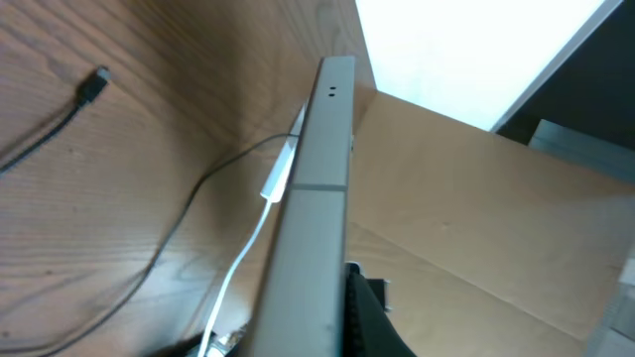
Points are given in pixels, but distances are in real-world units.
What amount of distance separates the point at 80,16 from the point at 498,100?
77.9cm

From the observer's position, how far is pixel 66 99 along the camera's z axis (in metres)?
0.245

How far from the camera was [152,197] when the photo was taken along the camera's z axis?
0.371m

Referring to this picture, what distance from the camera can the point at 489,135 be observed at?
2.942 feet

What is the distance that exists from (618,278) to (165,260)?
0.987 meters

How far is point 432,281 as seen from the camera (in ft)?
2.894

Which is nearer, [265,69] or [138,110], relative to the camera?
[138,110]

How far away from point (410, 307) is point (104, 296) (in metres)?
0.750

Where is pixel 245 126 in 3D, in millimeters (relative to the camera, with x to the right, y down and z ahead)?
(-109, -77, 474)

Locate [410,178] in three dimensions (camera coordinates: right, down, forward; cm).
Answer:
(26.3, 0.1, 94.3)

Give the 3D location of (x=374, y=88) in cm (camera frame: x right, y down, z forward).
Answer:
(16.5, -27.3, 97.8)

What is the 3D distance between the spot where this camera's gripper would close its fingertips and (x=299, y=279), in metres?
0.015

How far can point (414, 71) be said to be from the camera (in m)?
0.785

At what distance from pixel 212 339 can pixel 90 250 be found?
1.633 ft

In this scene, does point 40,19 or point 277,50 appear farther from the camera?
point 277,50

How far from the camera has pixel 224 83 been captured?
0.392 metres

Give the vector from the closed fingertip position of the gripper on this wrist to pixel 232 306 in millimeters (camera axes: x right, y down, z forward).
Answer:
(-206, 269, 663)

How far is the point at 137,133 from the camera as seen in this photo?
0.315 meters

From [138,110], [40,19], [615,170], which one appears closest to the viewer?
[40,19]

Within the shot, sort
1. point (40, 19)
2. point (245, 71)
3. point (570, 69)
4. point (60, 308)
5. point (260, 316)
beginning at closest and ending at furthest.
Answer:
1. point (260, 316)
2. point (40, 19)
3. point (60, 308)
4. point (245, 71)
5. point (570, 69)

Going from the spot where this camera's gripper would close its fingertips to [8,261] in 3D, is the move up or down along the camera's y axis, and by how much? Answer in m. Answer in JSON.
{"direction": "down", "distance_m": 0.034}

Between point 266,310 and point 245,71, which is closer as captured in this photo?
point 266,310

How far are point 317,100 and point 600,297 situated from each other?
969 millimetres

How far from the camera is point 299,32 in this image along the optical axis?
48.5 centimetres

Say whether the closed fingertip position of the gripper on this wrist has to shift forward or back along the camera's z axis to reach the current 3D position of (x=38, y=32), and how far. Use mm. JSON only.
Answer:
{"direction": "forward", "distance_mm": 117}

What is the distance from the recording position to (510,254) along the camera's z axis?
0.837 meters

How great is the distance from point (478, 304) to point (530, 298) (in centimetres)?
12.3
